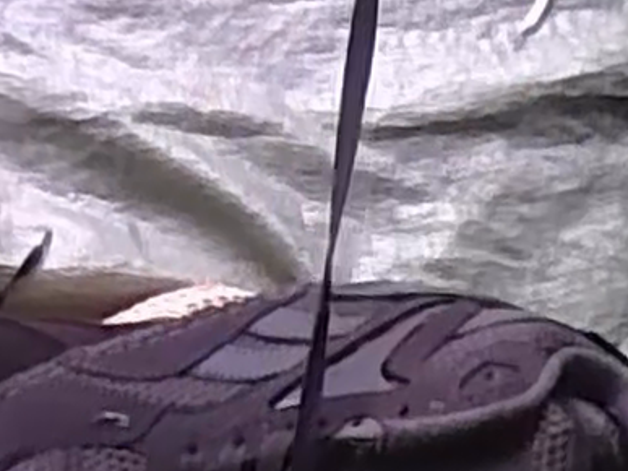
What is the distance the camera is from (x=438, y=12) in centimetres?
89.4

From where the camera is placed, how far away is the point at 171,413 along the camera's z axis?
0.36 m

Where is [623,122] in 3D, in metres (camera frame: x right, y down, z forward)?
(0.216, -0.078, 0.862)

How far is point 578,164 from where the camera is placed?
856 mm

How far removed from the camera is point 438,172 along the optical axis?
33.36 inches

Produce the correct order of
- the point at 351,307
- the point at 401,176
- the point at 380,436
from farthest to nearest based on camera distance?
the point at 401,176
the point at 351,307
the point at 380,436

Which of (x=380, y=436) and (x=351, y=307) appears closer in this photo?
(x=380, y=436)

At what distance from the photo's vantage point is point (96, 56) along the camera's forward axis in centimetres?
86.5

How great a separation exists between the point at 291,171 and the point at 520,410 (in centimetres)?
52.0

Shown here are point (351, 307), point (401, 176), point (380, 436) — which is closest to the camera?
point (380, 436)

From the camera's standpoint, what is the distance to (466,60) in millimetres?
877

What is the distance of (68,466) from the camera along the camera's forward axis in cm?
35.0

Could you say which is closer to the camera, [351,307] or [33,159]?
[351,307]

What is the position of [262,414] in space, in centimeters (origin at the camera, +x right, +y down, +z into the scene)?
(-1.5, 5.2, 35.0)

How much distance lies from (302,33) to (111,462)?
580 millimetres

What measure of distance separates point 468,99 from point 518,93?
0.116ft

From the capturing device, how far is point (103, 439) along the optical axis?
0.36 m

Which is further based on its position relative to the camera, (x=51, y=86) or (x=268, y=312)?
(x=51, y=86)

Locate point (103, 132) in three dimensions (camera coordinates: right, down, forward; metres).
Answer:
(-0.144, -0.070, 0.835)

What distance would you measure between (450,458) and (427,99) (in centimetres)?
55.3

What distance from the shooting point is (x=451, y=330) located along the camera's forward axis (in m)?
0.37

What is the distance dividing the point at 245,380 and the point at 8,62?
54.9 centimetres

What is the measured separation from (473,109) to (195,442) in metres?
0.55
